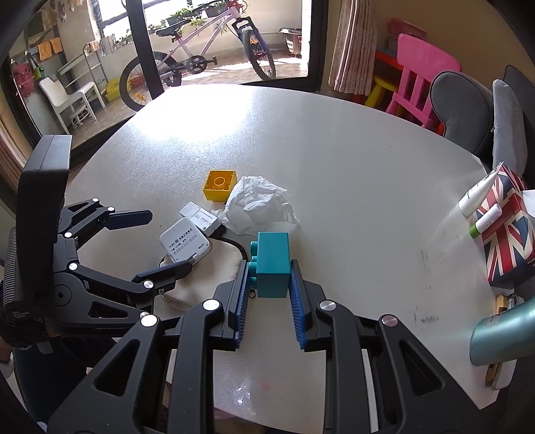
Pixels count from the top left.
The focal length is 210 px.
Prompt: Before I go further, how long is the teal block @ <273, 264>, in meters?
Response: 0.041m

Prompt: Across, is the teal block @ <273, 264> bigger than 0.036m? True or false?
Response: false

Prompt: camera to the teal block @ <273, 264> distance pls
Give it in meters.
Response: 0.111m

